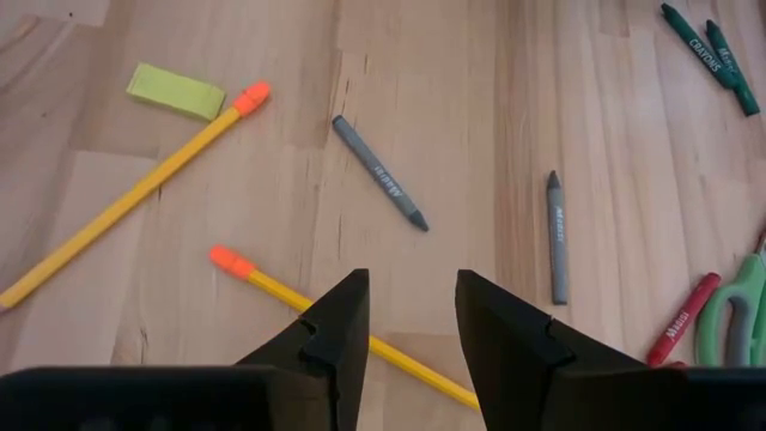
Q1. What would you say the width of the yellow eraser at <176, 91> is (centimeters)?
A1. From the image, the width of the yellow eraser at <176, 91> is estimated at 2.1 cm.

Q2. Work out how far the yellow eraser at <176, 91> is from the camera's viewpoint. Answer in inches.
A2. The distance from the camera to the yellow eraser at <176, 91> is 8.7 in.

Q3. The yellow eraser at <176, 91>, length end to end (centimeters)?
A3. The span of the yellow eraser at <176, 91> along its longest direction is 5.2 cm.

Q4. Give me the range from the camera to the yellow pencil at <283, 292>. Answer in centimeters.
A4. The depth of the yellow pencil at <283, 292> is 20.6 cm.

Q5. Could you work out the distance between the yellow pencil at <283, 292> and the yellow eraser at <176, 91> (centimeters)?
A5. The distance of the yellow pencil at <283, 292> from the yellow eraser at <176, 91> is about 13.1 cm.

